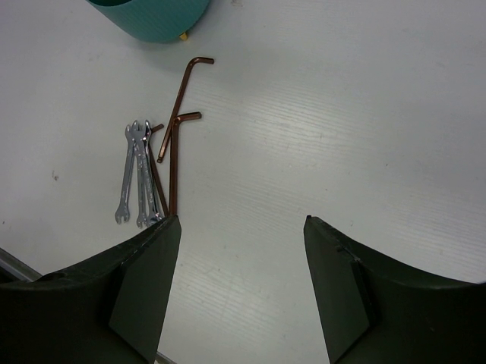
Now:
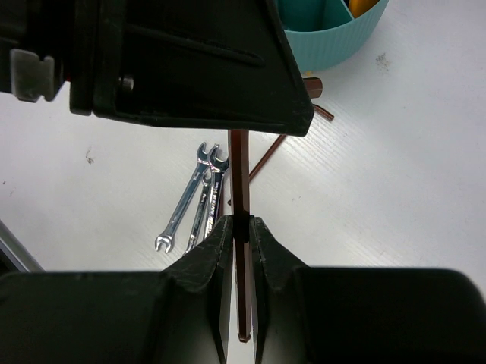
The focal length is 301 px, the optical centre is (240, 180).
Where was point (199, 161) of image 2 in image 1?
[128, 140]
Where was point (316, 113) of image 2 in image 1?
[198, 64]
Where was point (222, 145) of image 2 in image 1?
[141, 121]
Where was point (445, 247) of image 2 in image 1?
[337, 118]
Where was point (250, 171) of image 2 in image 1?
[167, 130]
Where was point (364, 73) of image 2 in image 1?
[226, 17]
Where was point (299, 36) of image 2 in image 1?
[134, 2]
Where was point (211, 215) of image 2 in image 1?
[148, 177]
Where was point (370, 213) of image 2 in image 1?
[267, 119]
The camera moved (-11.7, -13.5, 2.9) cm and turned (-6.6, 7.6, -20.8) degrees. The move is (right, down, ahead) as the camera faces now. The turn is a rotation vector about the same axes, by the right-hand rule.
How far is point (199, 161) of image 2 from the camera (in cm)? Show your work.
Same point in image 1: (128, 140)
Lens distortion: small
Without the rotation = (128, 140) rotated by (6.6, -7.6, 20.8) degrees = (107, 53)
Shift in y = 53 - 161 = -108 px
Pixels from centre = 53 - 180 = -127 px
Depth = (focal length × move down - pixels from centre × move ahead) / shift = (301 × (-13.5) - (-127) × 2.9) / (-108) = (-4063.5 - (-368.3)) / (-108) = -3695.2 / (-108) = 34.2 cm
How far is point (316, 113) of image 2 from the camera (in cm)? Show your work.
Same point in image 1: (198, 64)
Lens distortion: small
Without the rotation = (198, 64) rotated by (6.6, -7.6, 20.8) degrees = (208, 5)
Shift in x = 208 - 316 = -108 px
Pixels from centre = 208 - 240 = -32 px
Depth = (focal length × move right - pixels from centre × move ahead) / shift = (301 × (-11.7) - (-32) × 2.9) / (-108) = (-3521.7 - (-92.8)) / (-108) = -3428.9 / (-108) = 31.7 cm
